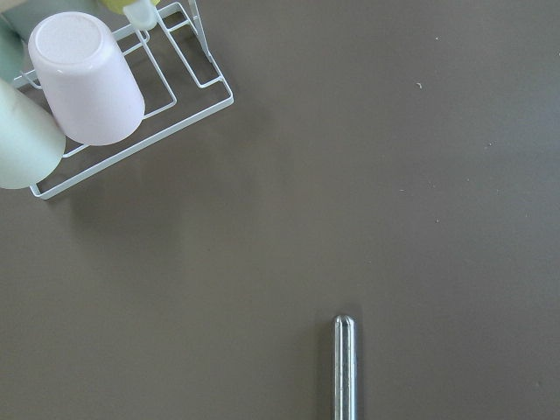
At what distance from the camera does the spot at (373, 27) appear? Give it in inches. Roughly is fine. about 19 in
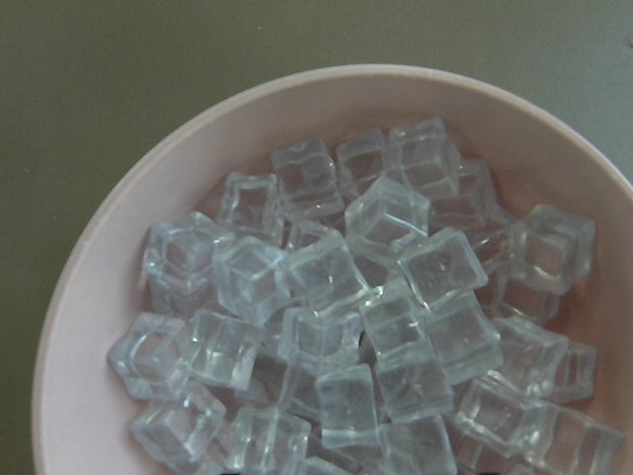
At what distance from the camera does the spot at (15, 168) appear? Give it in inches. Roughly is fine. about 9 in
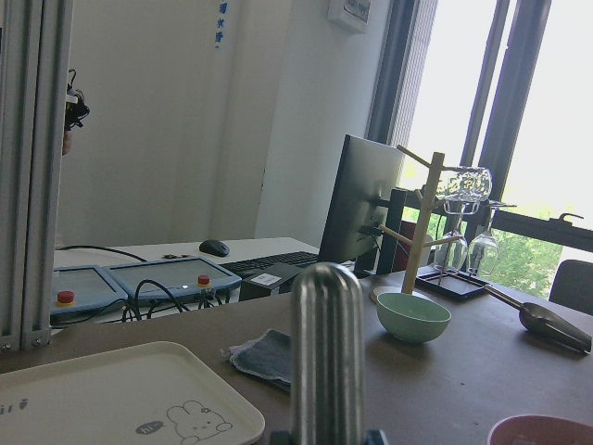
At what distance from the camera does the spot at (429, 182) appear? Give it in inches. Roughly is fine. about 36 in
